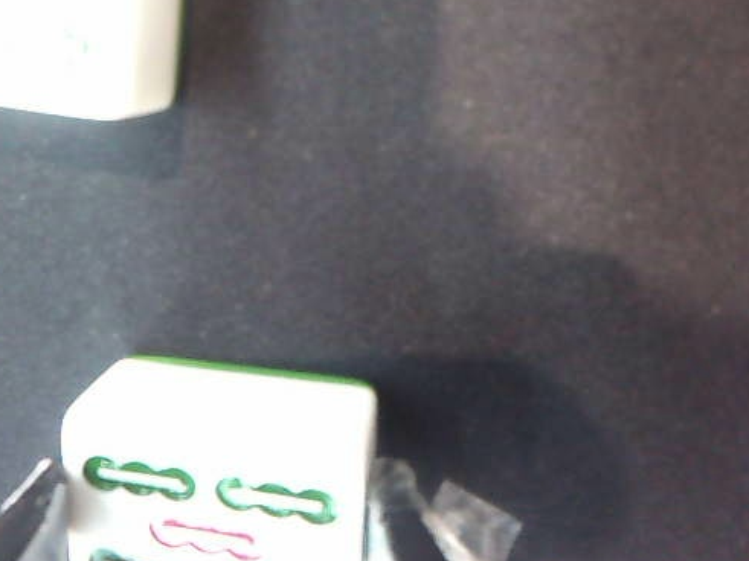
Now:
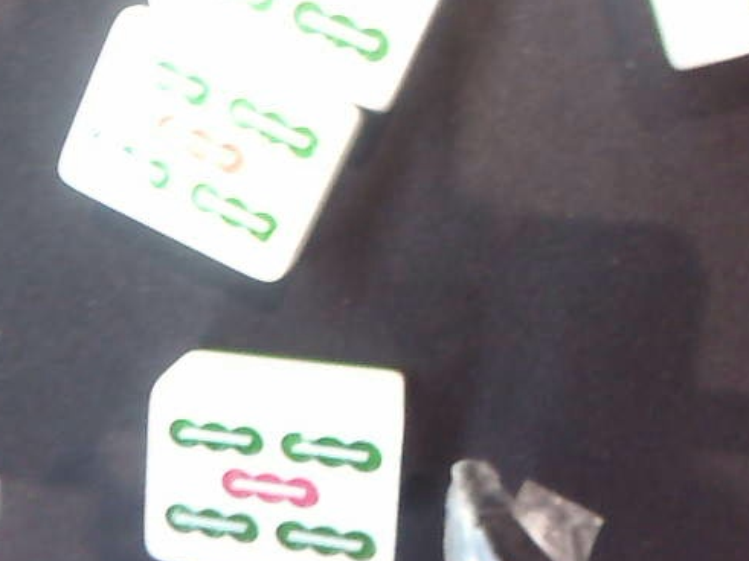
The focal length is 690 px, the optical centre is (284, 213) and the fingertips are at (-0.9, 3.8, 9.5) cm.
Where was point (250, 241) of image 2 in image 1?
[74, 77]
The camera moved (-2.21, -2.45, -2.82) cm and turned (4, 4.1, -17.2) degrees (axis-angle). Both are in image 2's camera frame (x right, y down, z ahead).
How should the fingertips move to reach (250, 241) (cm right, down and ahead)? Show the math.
Match in image 1: (74, 77)
Lens distortion: small
Corrected for the turn = (74, 77) rotated by (-4, -4.1, 17.2) degrees = (66, 60)
Disparity in x = 66 - 250 = -184 px
Pixels from centre = 66 - 284 = -218 px
Depth = (focal length · move right - pixels from centre · move ahead) / disparity = (690 · (-2.21) - (-218) · (-2.82)) / (-184) = (-1524.9 - 614.76) / (-184) = -2139.66 / (-184) = 11.6 cm
Right of the camera = (x - centre x) · depth / focal length = (250 - 284) · 11.6 / 690 = -0.6 cm
Down from the camera = (y - centre y) · depth / focal length = (241 - 213) · 11.6 / 690 = 0.5 cm
Offset = (right, down, depth) - fingertips = (-0.6, 0.5, 11.6) - (-0.9, 3.8, 9.5) = (0.3, -3.3, 2.1) cm
Between the fingers? no
